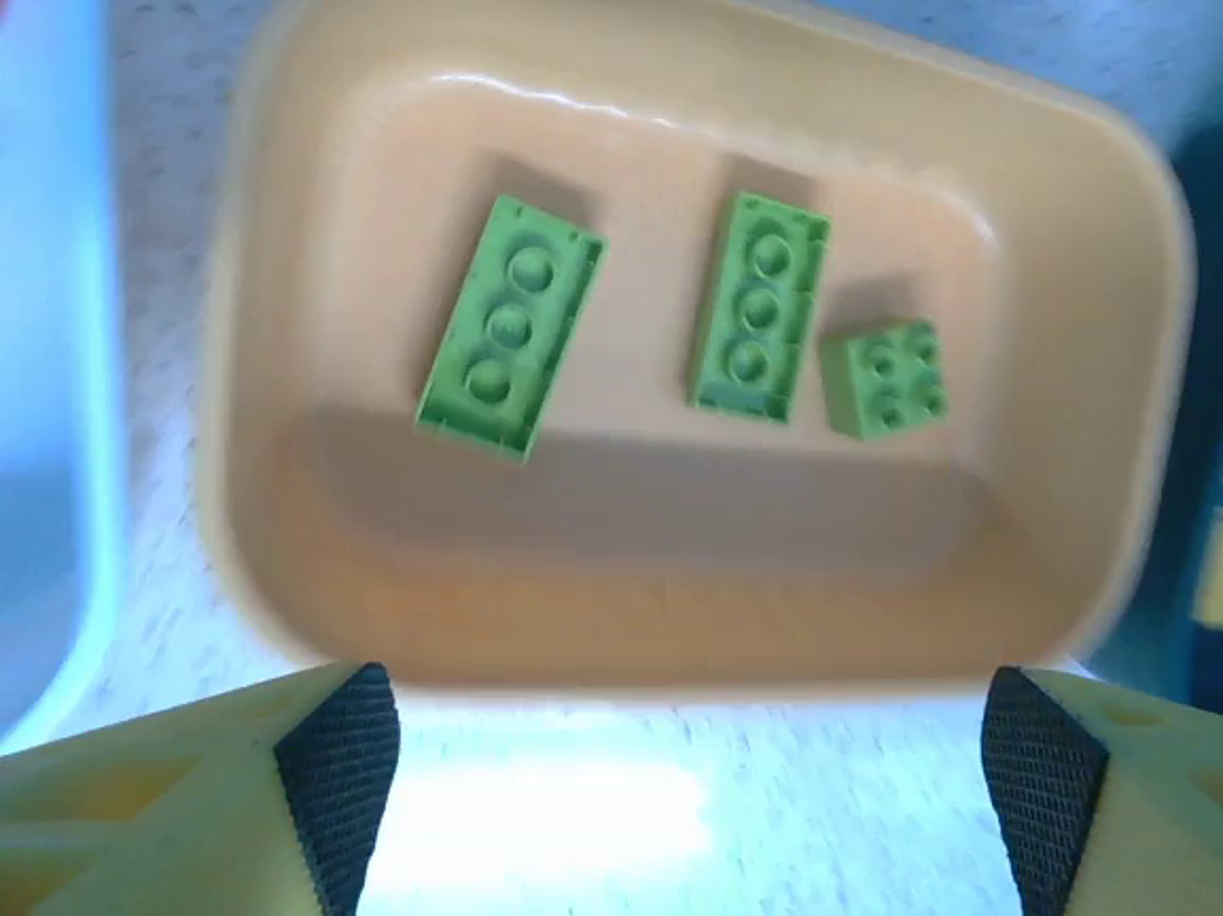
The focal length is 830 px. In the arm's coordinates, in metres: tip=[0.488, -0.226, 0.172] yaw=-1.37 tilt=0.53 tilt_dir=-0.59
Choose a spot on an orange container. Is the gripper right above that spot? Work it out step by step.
Orange container: pixel (463, 58)
Going straight down, the gripper lands at: (484, 475)
Offset right in the picture ≈ -0.005 m
Offset up in the picture ≈ 0.110 m
Picture right, in the arm's axes = (cos(yaw), sin(yaw)) = (cos(-1.37), sin(-1.37)) = (0.199, -0.980)
Picture up, in the arm's axes = (-sin(yaw), cos(yaw)) = (0.980, 0.199)
Move = offset right × picture right + offset up × picture up = -0.005 × (0.199, -0.980) + 0.110 × (0.980, 0.199) = (0.107, 0.027) m
Goal = tip + move = (0.488, -0.226) + (0.107, 0.027) = (0.595, -0.199) m
Distance to move = √(0.107² + 0.027²) = 0.110 m
Lined up (within 0.02 m)? 0.110 ≥ 0.02, so no
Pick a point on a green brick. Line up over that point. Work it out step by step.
Green brick: pixel (530, 278)
Going straight down, the gripper lands at: (484, 475)
Offset right in the picture ≈ 0.011 m
Offset up in the picture ≈ 0.055 m
Picture right, in the arm's axes = (cos(yaw), sin(yaw)) = (cos(-1.37), sin(-1.37)) = (0.199, -0.980)
Picture up, in the arm's axes = (-sin(yaw), cos(yaw)) = (0.980, 0.199)
Move = offset right × picture right + offset up × picture up = 0.011 × (0.199, -0.980) + 0.055 × (0.980, 0.199) = (0.056, 0.000) m
Goal = tip + move = (0.488, -0.226) + (0.056, 0.000) = (0.544, -0.226) m
Distance to move = √(0.056² + 0.000²) = 0.056 m
Lined up before the move (within 0.02 m)? 0.056 ≥ 0.02, so no
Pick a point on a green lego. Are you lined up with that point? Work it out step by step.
Green lego: pixel (882, 374)
Going straight down, the gripper lands at: (484, 475)
Offset right in the picture ≈ 0.114 m
Offset up in the picture ≈ 0.028 m
Picture right, in the arm's axes = (cos(yaw), sin(yaw)) = (cos(-1.37), sin(-1.37)) = (0.199, -0.980)
Picture up, in the arm's axes = (-sin(yaw), cos(yaw)) = (0.980, 0.199)
Move = offset right × picture right + offset up × picture up = 0.114 × (0.199, -0.980) + 0.028 × (0.980, 0.199) = (0.050, -0.106) m
Goal = tip + move = (0.488, -0.226) + (0.050, -0.106) = (0.538, -0.332) m
Distance to move = √(0.050² + (-0.106)²) = 0.117 m
Lined up (within 0.02 m)? 0.117 ≥ 0.02, so no
